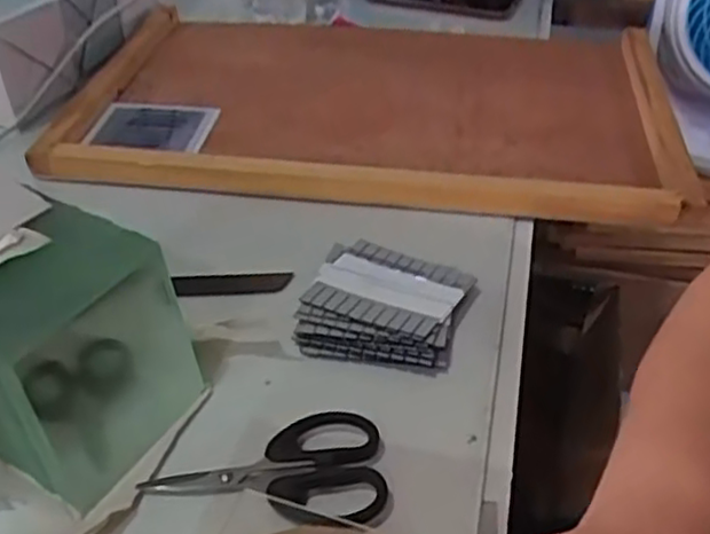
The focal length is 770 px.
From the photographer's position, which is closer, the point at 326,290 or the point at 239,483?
the point at 239,483

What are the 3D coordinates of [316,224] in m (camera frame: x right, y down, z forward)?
(-0.028, -0.031, 0.558)

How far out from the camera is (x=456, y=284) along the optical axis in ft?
1.511

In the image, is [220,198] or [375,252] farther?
[220,198]

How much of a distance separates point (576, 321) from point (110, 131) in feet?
2.282

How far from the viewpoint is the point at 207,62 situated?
655mm

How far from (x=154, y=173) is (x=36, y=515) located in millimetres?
277

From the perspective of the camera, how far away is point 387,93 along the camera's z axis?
24.39 inches

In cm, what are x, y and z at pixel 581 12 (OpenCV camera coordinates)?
(37.5, -42.3, 128.6)

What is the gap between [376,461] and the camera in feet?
1.213

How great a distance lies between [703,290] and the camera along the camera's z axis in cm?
36.9

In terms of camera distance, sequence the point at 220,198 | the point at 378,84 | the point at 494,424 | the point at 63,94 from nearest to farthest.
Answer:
the point at 494,424, the point at 220,198, the point at 378,84, the point at 63,94

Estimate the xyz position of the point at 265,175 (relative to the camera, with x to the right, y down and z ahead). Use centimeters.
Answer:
(-6.4, -6.5, 54.8)

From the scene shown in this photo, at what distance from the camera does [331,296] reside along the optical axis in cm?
44.4

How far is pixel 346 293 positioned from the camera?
44.7 centimetres

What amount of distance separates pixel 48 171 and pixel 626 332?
0.744m

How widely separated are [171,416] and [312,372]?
78 mm

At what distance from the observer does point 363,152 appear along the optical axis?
58.9cm

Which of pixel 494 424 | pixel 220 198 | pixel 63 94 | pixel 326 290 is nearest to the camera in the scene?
pixel 494 424

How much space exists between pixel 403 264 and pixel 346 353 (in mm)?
81

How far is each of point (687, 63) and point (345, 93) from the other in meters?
0.441

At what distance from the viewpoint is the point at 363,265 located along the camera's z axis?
0.473 metres
